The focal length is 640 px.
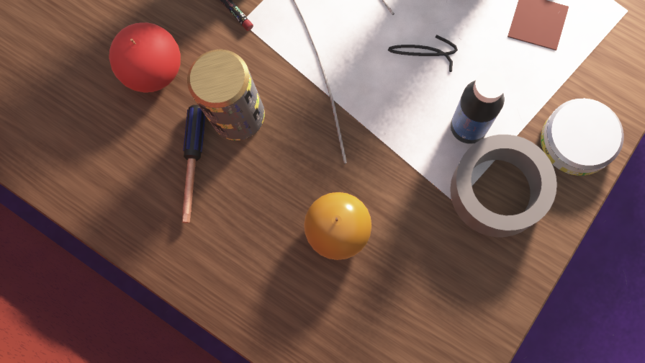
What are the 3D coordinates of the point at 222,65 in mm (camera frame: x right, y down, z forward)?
(-106, -122, 676)

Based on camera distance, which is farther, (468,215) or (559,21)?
(559,21)

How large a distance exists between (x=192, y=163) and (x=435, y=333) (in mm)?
343

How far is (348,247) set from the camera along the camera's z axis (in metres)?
0.688

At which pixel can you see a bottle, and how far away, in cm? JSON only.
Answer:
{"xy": [479, 107], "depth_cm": 66.6}

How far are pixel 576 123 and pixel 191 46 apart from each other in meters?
0.475

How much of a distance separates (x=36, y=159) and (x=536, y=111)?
0.612 meters

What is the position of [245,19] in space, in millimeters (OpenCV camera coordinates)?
(-97, -204, 809)

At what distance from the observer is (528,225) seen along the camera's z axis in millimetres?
691

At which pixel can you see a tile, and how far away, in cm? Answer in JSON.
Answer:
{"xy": [538, 22], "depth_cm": 79.5}

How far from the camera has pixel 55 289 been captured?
3.415 feet

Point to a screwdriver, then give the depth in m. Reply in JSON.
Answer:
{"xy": [192, 153], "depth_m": 0.762}

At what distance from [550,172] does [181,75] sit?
0.456 meters

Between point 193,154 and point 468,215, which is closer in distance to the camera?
point 468,215

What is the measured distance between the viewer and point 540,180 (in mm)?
703

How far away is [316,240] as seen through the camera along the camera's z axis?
0.692 metres

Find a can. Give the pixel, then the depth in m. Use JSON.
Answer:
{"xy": [582, 137], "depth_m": 0.725}

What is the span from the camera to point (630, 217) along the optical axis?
1.423m

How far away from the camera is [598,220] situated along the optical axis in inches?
56.13

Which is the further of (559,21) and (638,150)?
(638,150)

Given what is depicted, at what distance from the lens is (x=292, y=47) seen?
2.651 ft
